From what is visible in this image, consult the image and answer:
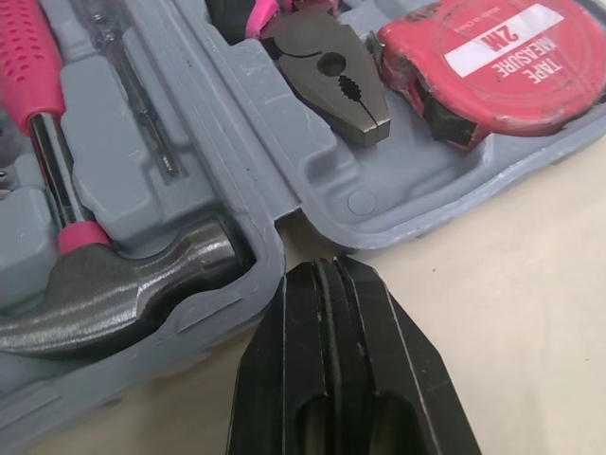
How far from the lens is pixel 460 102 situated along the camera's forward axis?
0.10 metres

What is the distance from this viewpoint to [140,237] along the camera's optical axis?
0.10 metres

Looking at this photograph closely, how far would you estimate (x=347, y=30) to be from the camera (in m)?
0.12

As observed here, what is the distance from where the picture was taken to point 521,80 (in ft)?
0.35

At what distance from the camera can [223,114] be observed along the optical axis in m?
0.11

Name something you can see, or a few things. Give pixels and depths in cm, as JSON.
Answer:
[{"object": "hammer", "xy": [133, 284], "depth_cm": 9.1}]

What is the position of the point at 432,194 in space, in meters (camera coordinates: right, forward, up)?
(0.036, 0.102, 0.010)

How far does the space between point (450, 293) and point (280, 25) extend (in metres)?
0.10

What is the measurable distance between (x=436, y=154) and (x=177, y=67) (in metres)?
0.09

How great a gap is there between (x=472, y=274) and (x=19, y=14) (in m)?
0.17

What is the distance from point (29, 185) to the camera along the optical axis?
0.11 m

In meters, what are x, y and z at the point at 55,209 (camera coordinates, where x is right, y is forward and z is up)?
(-0.068, 0.103, 0.006)

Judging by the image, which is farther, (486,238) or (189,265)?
(486,238)

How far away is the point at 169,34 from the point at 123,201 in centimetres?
6.0

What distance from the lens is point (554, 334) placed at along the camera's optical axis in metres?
0.11

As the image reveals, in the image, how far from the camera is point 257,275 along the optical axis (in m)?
0.09

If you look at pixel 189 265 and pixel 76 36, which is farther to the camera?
pixel 76 36
